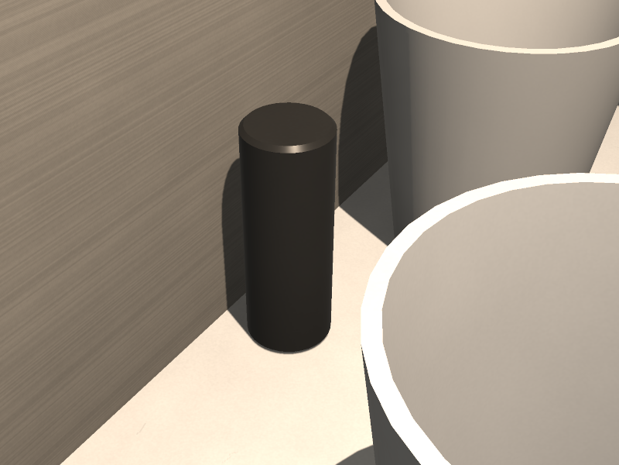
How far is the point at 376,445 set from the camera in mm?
121

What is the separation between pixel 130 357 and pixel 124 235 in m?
0.04

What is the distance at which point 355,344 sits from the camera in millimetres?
254

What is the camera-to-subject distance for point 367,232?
29.9 cm

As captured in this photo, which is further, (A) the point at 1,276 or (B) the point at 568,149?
(B) the point at 568,149

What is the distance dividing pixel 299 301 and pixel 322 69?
0.08 metres

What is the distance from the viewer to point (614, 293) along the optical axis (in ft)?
0.52

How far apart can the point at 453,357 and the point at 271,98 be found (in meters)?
0.12

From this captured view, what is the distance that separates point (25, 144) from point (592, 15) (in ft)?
0.59

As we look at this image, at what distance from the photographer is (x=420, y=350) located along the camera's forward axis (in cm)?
14.7

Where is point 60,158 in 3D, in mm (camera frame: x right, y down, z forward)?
(-53, -16, 182)

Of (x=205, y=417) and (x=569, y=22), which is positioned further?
(x=569, y=22)

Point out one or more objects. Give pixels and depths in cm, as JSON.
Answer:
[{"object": "cylinder", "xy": [288, 223], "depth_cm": 22.2}]

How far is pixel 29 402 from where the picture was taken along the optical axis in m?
0.20

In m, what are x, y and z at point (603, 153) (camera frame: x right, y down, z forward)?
(0.119, -0.032, 0.344)

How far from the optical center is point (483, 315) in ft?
0.52

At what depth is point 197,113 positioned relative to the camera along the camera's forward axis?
0.22 m

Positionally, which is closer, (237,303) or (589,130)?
(589,130)
